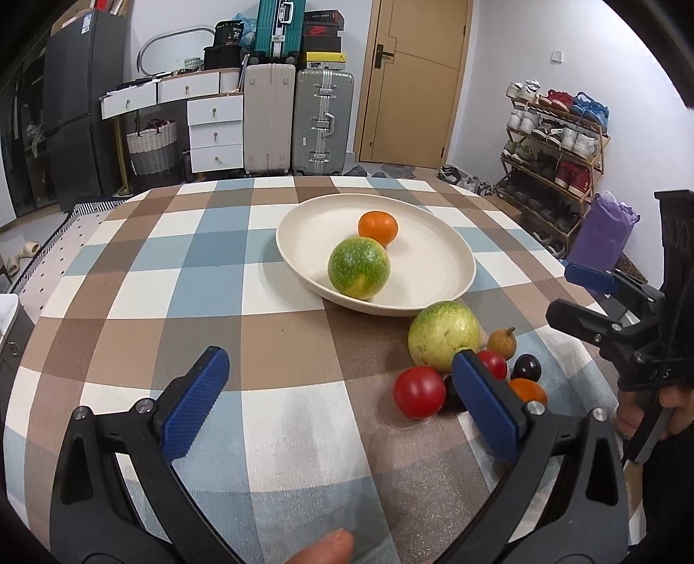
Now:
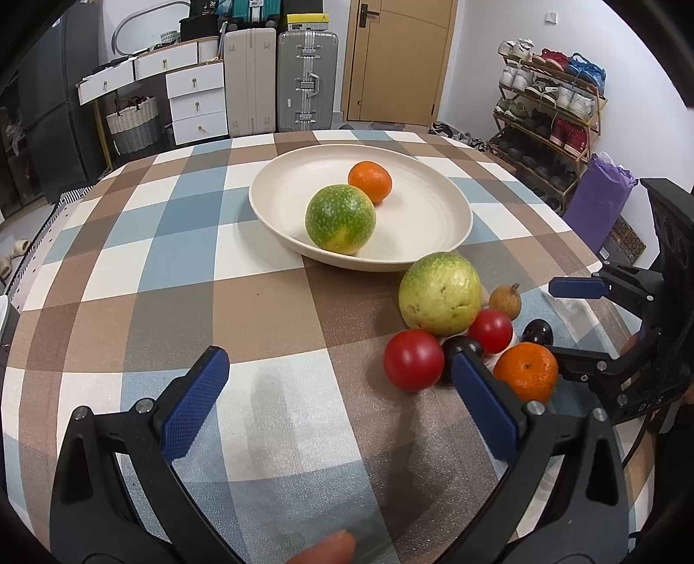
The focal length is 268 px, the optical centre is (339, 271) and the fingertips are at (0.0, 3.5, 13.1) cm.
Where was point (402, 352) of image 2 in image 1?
[410, 384]
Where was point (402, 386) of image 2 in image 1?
[408, 414]
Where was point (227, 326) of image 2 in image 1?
[254, 357]
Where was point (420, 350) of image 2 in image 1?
[425, 383]
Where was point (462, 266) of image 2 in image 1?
[464, 313]
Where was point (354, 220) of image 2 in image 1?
[372, 270]
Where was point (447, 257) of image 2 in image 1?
[451, 306]
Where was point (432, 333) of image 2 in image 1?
[436, 370]
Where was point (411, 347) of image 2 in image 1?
[417, 380]
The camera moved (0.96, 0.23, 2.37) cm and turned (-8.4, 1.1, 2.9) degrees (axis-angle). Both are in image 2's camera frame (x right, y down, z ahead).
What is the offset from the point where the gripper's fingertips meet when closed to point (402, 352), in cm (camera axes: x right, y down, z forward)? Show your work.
Match in image 1: (410, 384)
Lens distortion: too large to triangulate
Depth by eye ≈ 12.0 cm
Right of the camera ≈ 3.0 cm
Down from the camera ≈ 3.8 cm
Offset = (right, down, depth) − fingertips = (3.0, 3.8, 12.0) − (0.0, 3.5, 13.1) = (3.0, 0.3, -1.1) cm
Would the fingertips close on that exact spot? maybe
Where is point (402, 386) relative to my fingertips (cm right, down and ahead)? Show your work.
Match in image 1: (408, 414)
Lens distortion: too large to triangulate
Depth by eye ≈ 11.9 cm
Right of the camera ≈ 3.0 cm
Down from the camera ≈ 5.6 cm
Offset = (right, down, depth) − fingertips = (3.0, 5.6, 11.9) − (0.0, 3.5, 13.1) = (3.0, 2.1, -1.2) cm
Would the fingertips close on that exact spot? maybe
